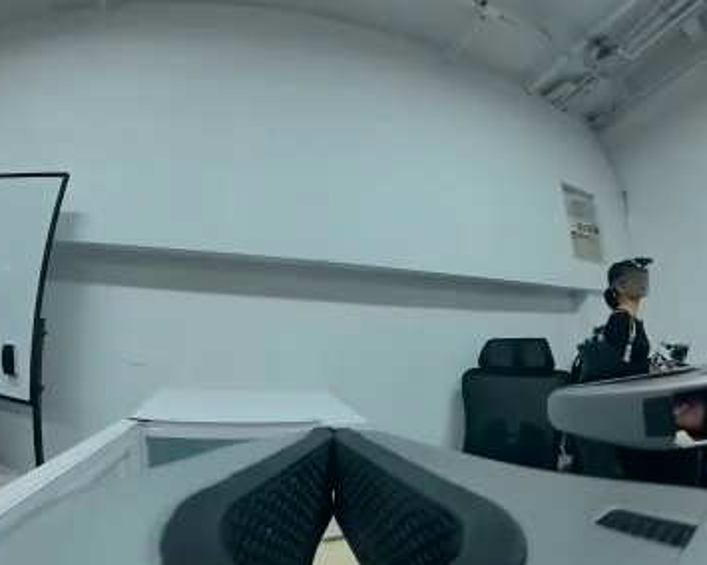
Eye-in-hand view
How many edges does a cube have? Twelve edges.
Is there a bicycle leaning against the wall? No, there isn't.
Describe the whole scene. A wide-angle view shows a room with plain white walls and exposed fittings on the ceiling. A whiteboard stands at the left, and a person in dark clothing is at the right near a black office chair. Two dark, textured gripper fingers meet at the bottom of the view.
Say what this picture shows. The picture shows a white-walled room seen from behind a pair of dark gripper fingers, with a whiteboard on one side and a person and an office chair on the other.
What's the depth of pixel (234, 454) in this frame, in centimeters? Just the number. 8.1
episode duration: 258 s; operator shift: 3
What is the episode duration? The episode duration is 258 seconds.
